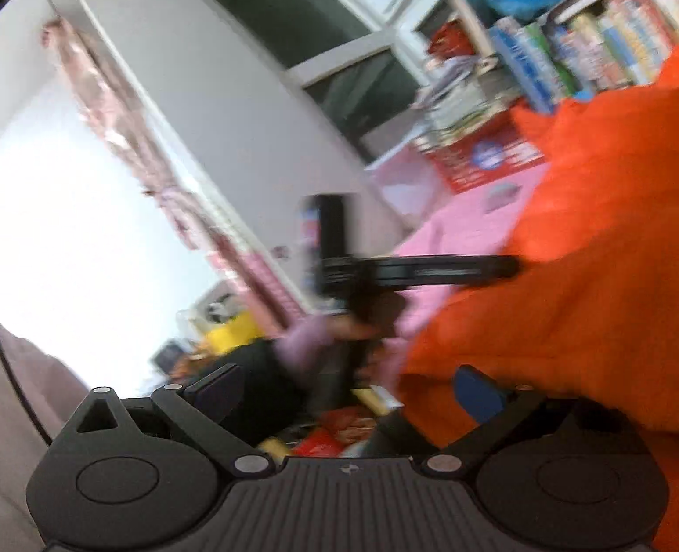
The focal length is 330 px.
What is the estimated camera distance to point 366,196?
81.3cm

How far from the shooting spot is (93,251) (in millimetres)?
1360

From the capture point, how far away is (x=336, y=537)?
3.7 centimetres

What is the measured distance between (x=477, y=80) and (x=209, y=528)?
0.698m

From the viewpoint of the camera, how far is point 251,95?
30.35 inches

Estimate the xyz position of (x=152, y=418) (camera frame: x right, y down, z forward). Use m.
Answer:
(-0.051, 0.038, 0.073)

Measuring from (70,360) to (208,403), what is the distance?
1.944 meters

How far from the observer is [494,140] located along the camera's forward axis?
0.643 meters

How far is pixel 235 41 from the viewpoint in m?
0.755

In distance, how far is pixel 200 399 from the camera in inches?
3.60

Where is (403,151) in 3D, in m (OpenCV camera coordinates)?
(0.170, -0.337, 0.835)

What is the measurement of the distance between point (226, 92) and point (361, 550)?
3.119ft

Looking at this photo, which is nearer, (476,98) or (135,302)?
(476,98)

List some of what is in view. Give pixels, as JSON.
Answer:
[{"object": "lilac sleeve", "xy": [301, 346]}]

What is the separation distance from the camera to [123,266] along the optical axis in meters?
1.403

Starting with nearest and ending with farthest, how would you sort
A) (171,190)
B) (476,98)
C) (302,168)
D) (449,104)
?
(476,98), (449,104), (302,168), (171,190)

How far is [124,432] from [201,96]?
91.7cm

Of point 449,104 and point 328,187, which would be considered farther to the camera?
point 328,187
